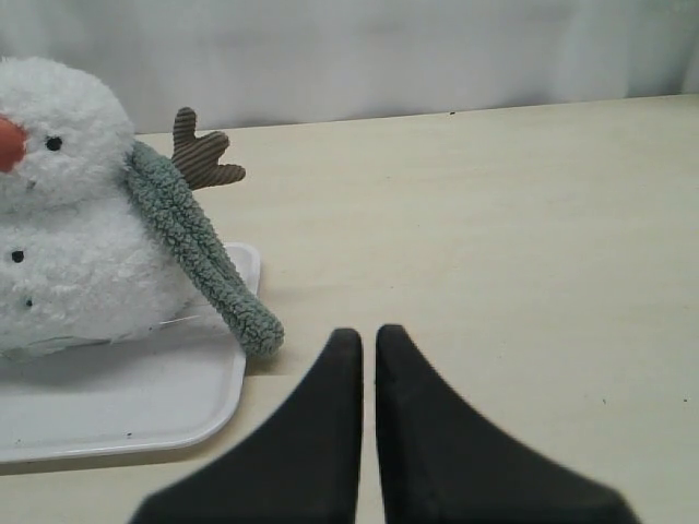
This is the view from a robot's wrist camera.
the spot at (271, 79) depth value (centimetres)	69.5
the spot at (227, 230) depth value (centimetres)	51.2
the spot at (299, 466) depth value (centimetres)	6.3
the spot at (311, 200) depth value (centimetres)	55.2
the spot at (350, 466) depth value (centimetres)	6.7
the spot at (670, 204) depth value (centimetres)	50.5
